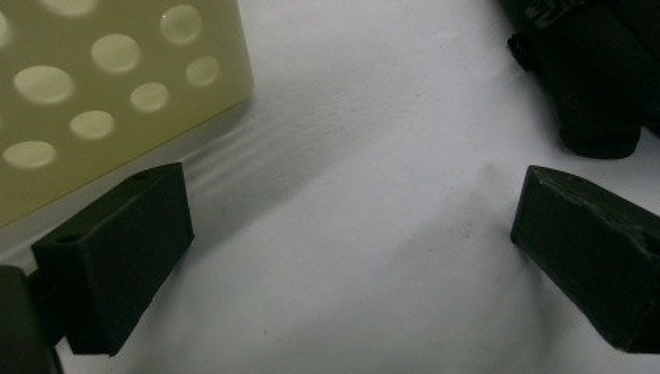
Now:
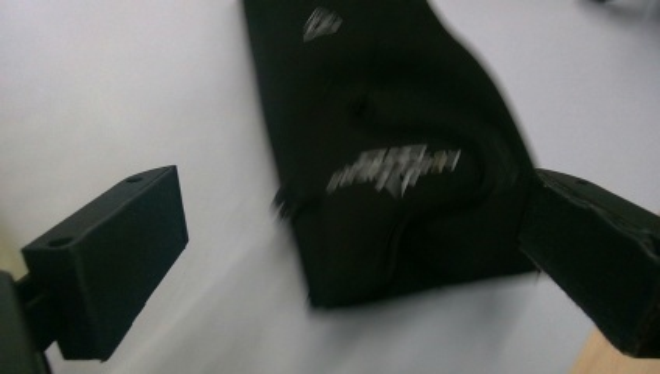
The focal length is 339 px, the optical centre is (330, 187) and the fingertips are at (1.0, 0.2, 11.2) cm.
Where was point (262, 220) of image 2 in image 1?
[485, 51]
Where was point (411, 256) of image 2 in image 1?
out of view
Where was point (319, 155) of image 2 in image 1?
out of view
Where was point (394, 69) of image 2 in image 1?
out of view
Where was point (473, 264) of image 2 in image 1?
out of view
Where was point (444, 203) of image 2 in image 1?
out of view
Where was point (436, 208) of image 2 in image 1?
out of view
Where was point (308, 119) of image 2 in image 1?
out of view
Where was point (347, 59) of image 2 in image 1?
out of view
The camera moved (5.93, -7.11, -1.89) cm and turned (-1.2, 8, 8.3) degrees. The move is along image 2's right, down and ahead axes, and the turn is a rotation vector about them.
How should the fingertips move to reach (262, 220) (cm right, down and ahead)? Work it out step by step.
Match in image 1: (485, 51)
Lens distortion: small
Without the rotation = (485, 51) rotated by (1.2, -8, -8.3) degrees = (412, 33)
Shift in y = 33 - 220 = -187 px
Pixels from centre = 33 - 187 = -154 px
Depth = (focal length * move down - pixels from centre * move ahead) / shift = (339 * (-7.11) - (-154) * (-1.89)) / (-187) = (-2410.29 - 291.06) / (-187) = -2701.35 / (-187) = 14.4 cm
Right of the camera = (x - centre x) * depth / focal length = (262 - 330) * 14.4 / 339 = -2.9 cm
Down from the camera = (y - centre y) * depth / focal length = (220 - 187) * 14.4 / 339 = 1.4 cm
From the fingertips = (right, down, depth) - fingertips = (-2.9, 1.4, 14.4) - (1.0, 0.2, 11.2) = (-3.9, 1.2, 3.2) cm
Would closing now pinch that exact spot? no
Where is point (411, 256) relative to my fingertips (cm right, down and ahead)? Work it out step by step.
Match in image 1: out of view, so can't triangulate
Depth ~ 12.8 cm
Right of the camera = (x - centre x) * depth / focal length = (411 - 330) * 12.8 / 339 = 3.1 cm
Down from the camera = (y - centre y) * depth / focal length = (256 - 187) * 12.8 / 339 = 2.6 cm
From the fingertips = (right, down, depth) - fingertips = (3.1, 2.6, 12.8) - (1.0, 0.2, 11.2) = (2.1, 2.4, 1.6) cm
Would closing now pinch that exact spot? no
